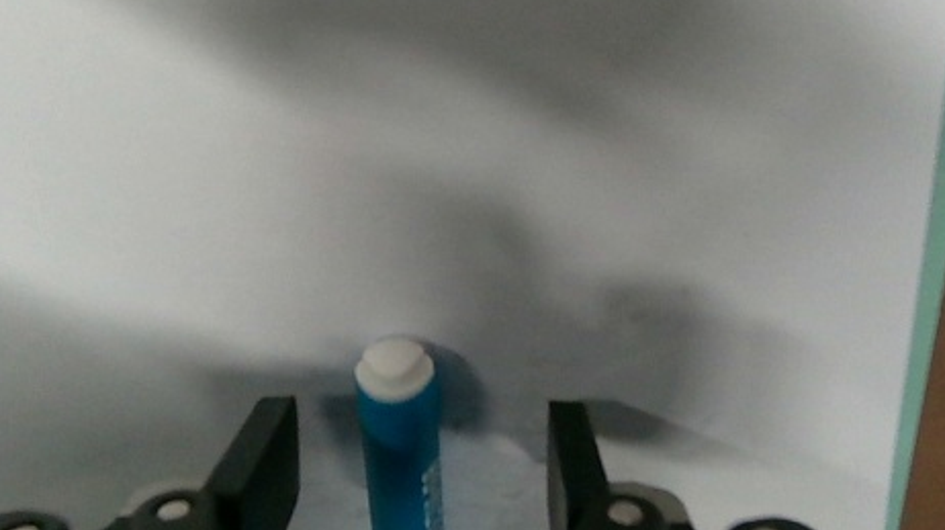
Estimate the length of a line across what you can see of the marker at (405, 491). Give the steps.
Physical span ≈ 1.4 cm
Edges: (369, 494), (440, 489)
Span in pixels = √((440 - 369)² + (494 - 489)²) = 71 px
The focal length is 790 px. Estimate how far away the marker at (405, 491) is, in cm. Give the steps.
Distance = focal length × physical span / span in pixels = 790 × 1.4 / 71 = 15.6 cm
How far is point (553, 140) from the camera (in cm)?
14.2
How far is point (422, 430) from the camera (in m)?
0.152
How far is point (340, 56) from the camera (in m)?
0.139
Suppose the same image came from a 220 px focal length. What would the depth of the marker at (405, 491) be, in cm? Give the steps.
Distance = focal length × physical span / span in pixels = 220 × 1.4 / 71 = 4.3 cm
